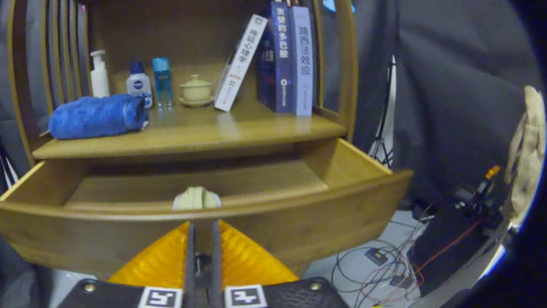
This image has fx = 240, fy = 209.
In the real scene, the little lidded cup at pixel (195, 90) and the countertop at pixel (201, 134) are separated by 0.220 meters, point to point.
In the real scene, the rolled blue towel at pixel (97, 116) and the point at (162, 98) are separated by 0.242 meters, point to point.
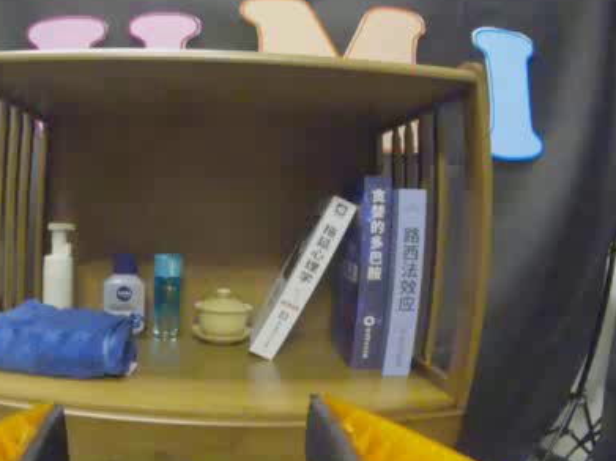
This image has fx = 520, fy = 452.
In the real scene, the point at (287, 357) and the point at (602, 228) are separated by 0.862 meters, point to point.
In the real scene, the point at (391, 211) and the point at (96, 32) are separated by 0.617 meters, point to point.
